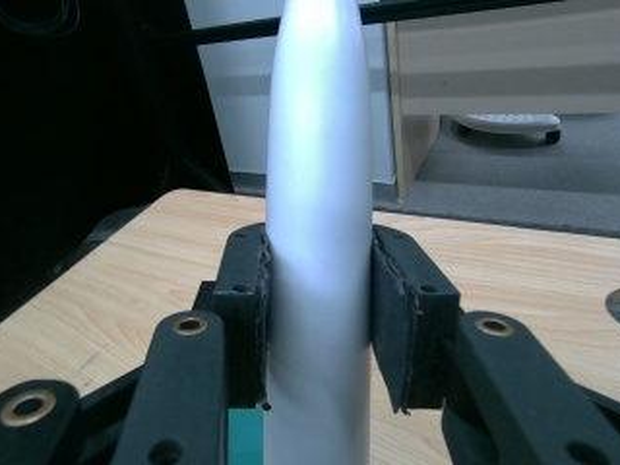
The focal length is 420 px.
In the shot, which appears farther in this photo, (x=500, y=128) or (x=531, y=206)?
(x=500, y=128)

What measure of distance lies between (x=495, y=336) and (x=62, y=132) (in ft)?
3.391

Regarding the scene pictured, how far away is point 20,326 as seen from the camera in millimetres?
417

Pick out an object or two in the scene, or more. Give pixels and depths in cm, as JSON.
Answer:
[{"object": "teal mug", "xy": [247, 438], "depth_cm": 20.2}, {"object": "white handle", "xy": [316, 223], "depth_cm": 8.9}]

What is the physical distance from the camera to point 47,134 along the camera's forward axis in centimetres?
86.3

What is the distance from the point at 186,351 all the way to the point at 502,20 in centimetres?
127.8

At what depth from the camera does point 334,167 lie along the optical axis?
89mm

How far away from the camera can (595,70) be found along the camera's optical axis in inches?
42.48

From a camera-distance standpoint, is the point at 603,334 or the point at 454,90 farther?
the point at 454,90

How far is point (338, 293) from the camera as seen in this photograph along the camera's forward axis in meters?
0.090

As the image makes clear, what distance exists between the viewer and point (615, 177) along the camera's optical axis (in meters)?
1.401

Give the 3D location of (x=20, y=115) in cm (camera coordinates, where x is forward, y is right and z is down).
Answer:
(80.5, -58.5, -23.7)

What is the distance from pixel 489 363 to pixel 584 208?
1471 millimetres

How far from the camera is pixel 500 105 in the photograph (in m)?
1.211

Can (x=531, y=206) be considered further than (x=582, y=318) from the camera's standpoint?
Yes

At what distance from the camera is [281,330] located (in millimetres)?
91

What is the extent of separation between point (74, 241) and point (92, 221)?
0.210 feet

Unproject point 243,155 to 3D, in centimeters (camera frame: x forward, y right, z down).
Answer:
(164.8, -26.5, -30.2)
